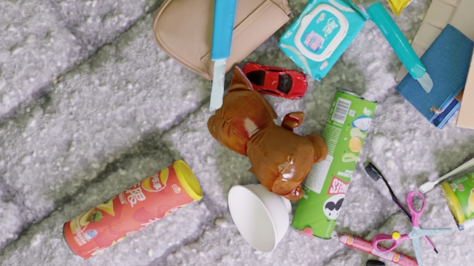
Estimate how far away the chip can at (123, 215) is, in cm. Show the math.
Edges: (67, 244), (196, 177)
Actual size parallel to the image plane ≈ 23.2 cm
Size in the image = sqrt((196 - 67)^2 + (244 - 177)^2) = 145 px
Focal length ≈ 670 px
Distance = focal length * actual size / size in the image = 670 * 23.2 / 145 = 107.2 cm
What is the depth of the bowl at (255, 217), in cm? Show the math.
Edges: (259, 184), (259, 251)
Actual size parallel to the image plane ≈ 10.7 cm
Size in the image = 251 - 184 = 67 px
Distance = focal length * actual size / size in the image = 670 * 10.7 / 67 = 107.0 cm
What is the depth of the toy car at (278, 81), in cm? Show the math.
Edges: (242, 72), (307, 84)
Actual size parallel to the image plane ≈ 10.5 cm
Size in the image = sqrt((307 - 242)^2 + (84 - 72)^2) = 66 px
Distance = focal length * actual size / size in the image = 670 * 10.5 / 66 = 106.6 cm
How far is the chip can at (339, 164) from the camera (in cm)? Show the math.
Edges: (357, 95), (308, 235)
Actual size parallel to the image plane ≈ 23.5 cm
Size in the image = sqrt((357 - 308)^2 + (235 - 95)^2) = 148 px
Distance = focal length * actual size / size in the image = 670 * 23.5 / 148 = 106.4 cm
